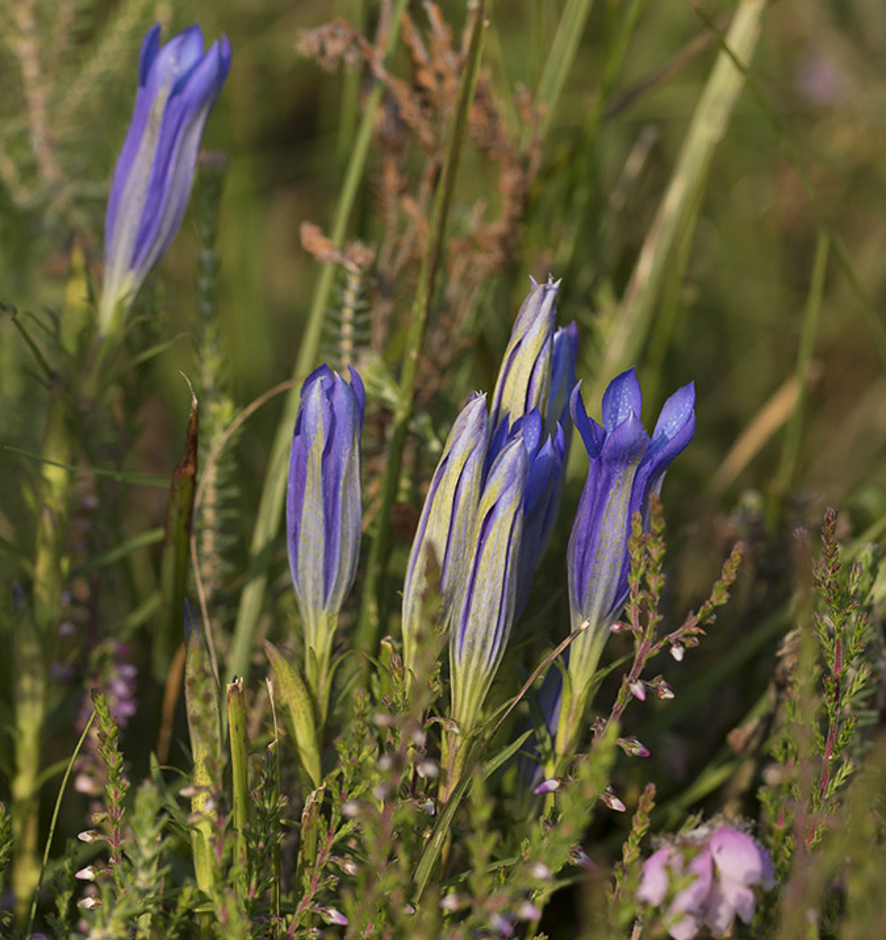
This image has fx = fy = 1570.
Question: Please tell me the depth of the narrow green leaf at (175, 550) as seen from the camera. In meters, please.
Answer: 0.207m

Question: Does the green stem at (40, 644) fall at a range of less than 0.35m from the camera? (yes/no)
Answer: Yes

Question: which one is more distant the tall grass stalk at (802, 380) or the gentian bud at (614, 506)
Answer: The tall grass stalk

